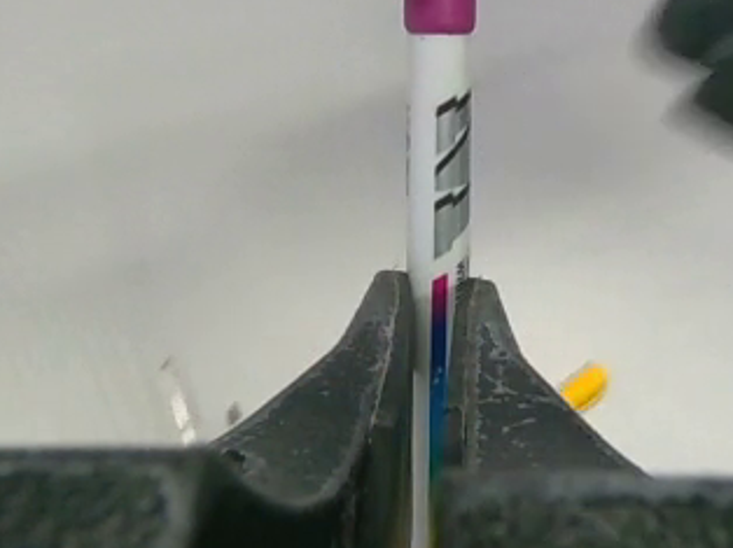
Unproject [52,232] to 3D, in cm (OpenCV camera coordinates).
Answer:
(-12.6, -1.8, 38.8)

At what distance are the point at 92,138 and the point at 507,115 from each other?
0.224 metres

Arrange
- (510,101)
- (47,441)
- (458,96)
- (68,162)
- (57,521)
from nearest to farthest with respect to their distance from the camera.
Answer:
(57,521), (458,96), (47,441), (68,162), (510,101)

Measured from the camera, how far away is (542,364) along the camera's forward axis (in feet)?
1.453

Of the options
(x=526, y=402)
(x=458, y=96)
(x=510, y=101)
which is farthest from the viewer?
(x=510, y=101)

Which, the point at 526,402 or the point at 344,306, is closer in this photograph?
the point at 526,402

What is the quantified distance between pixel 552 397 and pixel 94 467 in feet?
0.217

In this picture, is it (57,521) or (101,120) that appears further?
(101,120)

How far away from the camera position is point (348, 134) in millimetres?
464

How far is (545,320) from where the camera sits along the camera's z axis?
45.4 cm

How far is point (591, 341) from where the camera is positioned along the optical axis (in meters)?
0.460

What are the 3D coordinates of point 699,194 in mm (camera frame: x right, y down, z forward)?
(204, -48, 540)

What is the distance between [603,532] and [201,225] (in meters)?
0.390

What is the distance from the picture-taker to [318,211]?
1.436ft

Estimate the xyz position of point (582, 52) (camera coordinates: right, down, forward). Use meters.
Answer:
(0.137, -0.141, 0.560)

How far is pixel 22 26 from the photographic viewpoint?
42.6 cm

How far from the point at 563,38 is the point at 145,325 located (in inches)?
12.69

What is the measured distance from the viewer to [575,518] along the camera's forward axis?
3.3 cm

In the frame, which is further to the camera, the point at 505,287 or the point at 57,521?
the point at 505,287

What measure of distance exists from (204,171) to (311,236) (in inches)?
2.23

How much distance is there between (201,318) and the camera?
394 millimetres

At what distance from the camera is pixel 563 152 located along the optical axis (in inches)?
20.19

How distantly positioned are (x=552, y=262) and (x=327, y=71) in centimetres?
15.4
